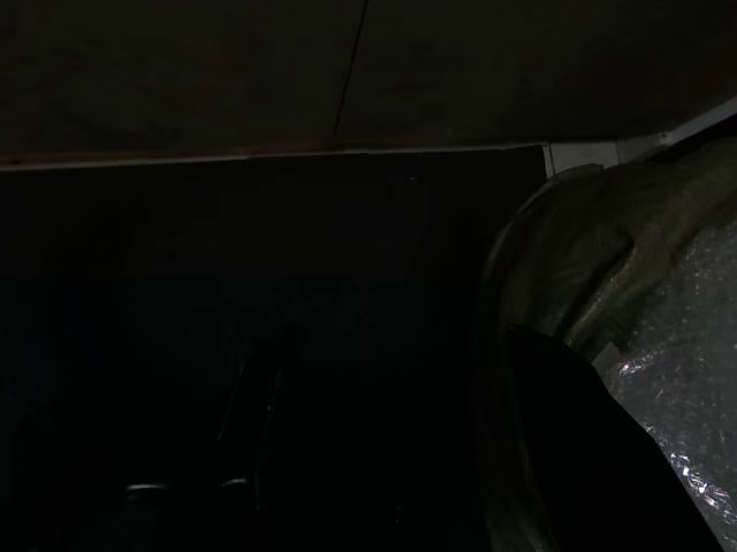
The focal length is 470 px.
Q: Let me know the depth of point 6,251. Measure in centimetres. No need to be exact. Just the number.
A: 62
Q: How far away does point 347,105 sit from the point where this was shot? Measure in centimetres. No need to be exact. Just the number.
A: 54
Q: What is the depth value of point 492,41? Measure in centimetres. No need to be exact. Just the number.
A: 45
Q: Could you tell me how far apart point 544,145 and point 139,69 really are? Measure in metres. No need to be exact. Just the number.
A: 0.61
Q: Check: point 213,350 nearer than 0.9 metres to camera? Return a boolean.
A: True
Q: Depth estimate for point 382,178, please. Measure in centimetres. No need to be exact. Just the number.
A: 73
